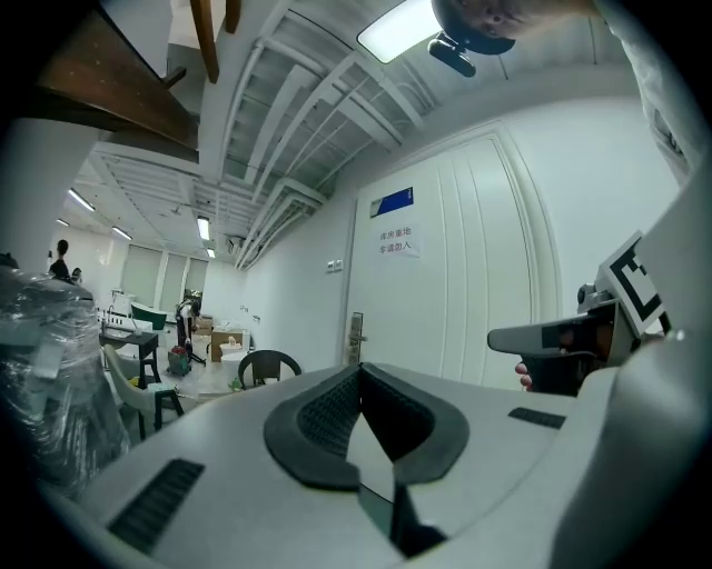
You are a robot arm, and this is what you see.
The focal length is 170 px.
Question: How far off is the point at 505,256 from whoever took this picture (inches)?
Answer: 20.3in

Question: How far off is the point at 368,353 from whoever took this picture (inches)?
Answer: 34.0in

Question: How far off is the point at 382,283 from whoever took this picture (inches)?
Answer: 34.9in

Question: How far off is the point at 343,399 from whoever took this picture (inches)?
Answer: 3.2in

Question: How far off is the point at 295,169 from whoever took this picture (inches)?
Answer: 54.6in

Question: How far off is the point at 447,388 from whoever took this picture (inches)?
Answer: 2.6in

